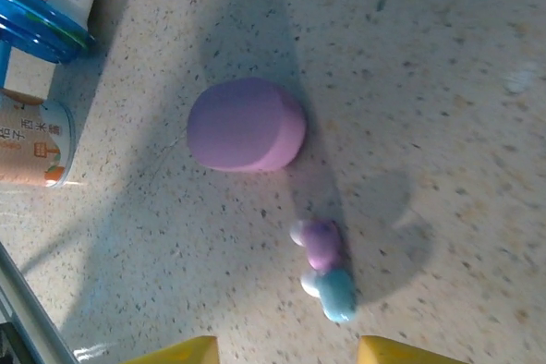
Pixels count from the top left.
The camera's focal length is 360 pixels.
Looking at this photo, what's the depth of the lilac earbud located at (318, 240)? In inches, please.
5.9 in
gap between jaw tips and the loose pale blue earbud located at (334, 293)? In inches, please.
2.2 in
How far does the closed lilac case located at (247, 125) sit to either side of the jaws? In inches, please.
0.7 in to the left
How far sideways must you move the gripper to be aligned with the lilac earbud located at (318, 240)? In inches, please.
0.5 in to the right
